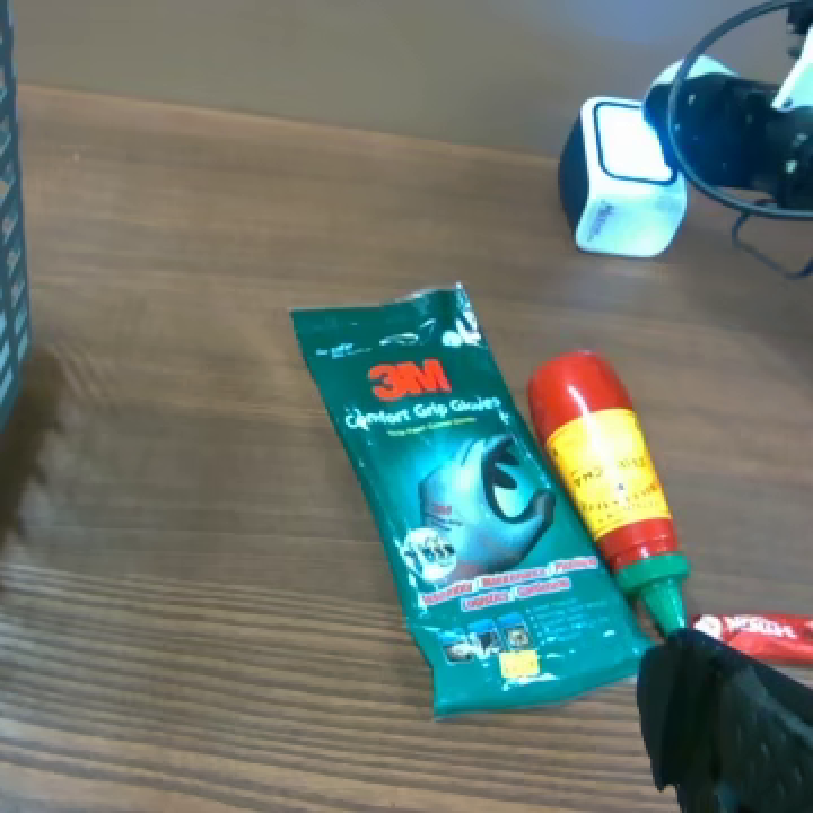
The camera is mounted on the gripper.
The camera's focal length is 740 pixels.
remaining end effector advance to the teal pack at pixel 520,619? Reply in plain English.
I'd say 23.4 cm.
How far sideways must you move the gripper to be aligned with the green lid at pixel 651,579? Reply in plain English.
Should be 19.2 cm right.
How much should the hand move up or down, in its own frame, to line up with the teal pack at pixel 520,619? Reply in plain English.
Move the gripper 20.4 cm down.
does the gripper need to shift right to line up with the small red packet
Yes.
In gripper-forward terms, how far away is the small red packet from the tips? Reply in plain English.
About 24.7 cm, forward only.
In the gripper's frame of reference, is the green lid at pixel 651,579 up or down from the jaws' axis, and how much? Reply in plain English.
It's 19.5 cm down.
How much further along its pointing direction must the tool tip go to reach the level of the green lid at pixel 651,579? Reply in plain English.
25.7 cm forward.
